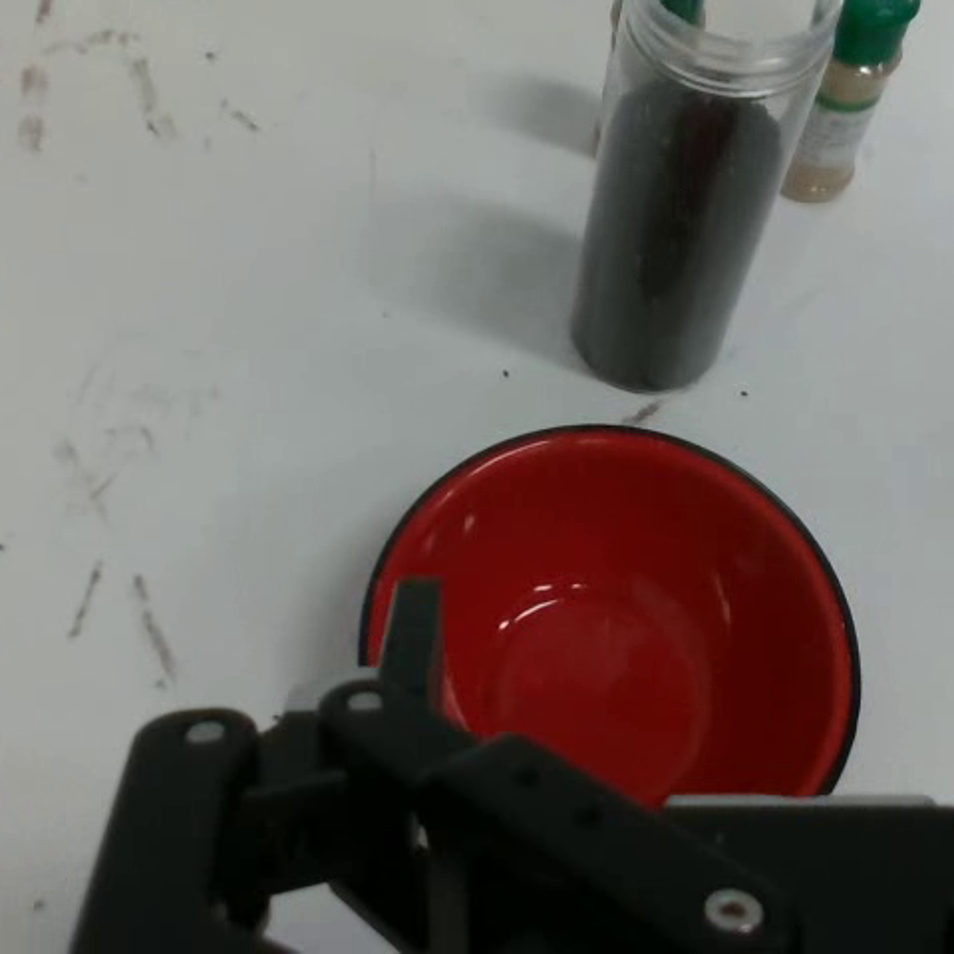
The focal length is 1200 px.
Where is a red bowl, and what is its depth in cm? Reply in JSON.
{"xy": [613, 607], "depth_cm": 43.3}
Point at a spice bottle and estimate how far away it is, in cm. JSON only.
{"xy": [843, 104], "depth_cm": 49.3}
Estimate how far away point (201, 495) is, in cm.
45.8
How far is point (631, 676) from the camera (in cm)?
42.3
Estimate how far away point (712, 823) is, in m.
0.115
